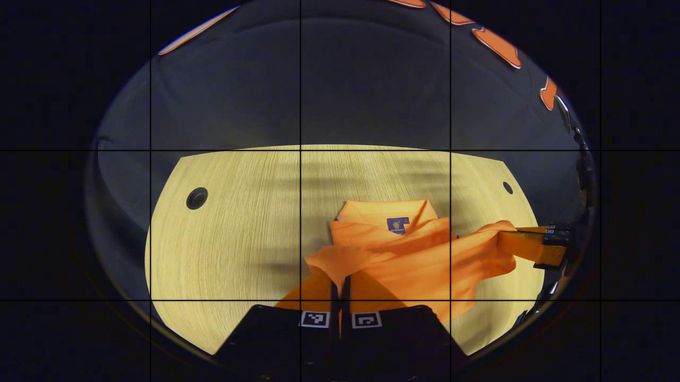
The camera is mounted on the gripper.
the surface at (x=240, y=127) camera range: 265 mm.
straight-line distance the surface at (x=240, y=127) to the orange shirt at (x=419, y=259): 392 mm.
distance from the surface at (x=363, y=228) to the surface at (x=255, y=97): 293 mm.
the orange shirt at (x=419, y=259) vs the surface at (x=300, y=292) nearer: The surface at (x=300, y=292).
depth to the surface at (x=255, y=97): 208 mm.
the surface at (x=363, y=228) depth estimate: 239 mm.
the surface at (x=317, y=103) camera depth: 239 mm.
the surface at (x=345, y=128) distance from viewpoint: 304 mm.
